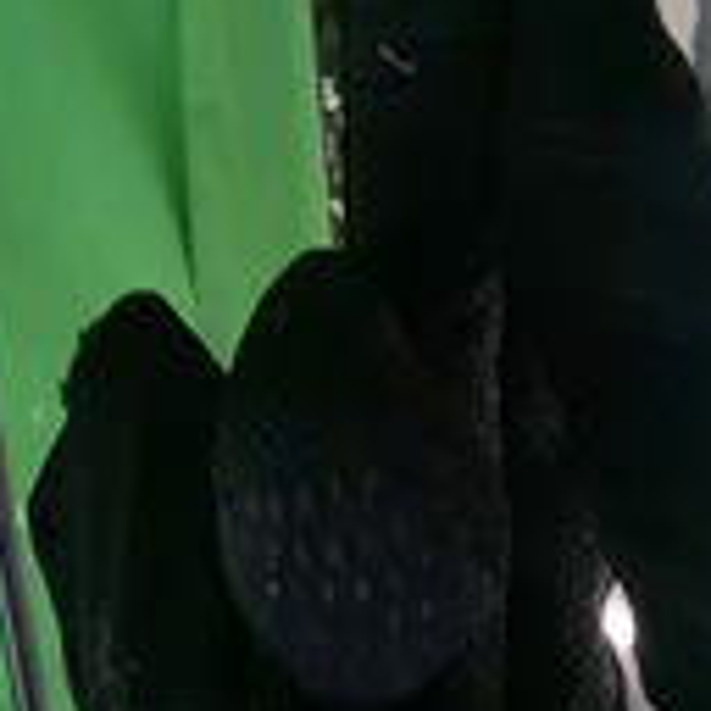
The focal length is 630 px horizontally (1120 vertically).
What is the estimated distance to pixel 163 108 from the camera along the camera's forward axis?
4.016 feet

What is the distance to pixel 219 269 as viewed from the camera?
1294 millimetres

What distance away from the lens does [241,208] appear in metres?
1.321

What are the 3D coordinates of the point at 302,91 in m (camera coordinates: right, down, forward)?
(-0.119, -0.333, 1.414)

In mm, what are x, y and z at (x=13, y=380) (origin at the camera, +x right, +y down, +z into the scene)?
(-583, 24, 1050)

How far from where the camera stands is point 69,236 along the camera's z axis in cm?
110.2

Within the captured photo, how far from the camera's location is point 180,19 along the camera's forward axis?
123.3 centimetres

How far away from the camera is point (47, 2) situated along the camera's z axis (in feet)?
3.463

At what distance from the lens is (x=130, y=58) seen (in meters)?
1.170

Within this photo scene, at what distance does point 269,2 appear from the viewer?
4.400 feet

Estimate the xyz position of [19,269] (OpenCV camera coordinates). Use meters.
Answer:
(-0.570, -0.082, 1.046)

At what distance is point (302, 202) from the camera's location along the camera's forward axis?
4.694ft
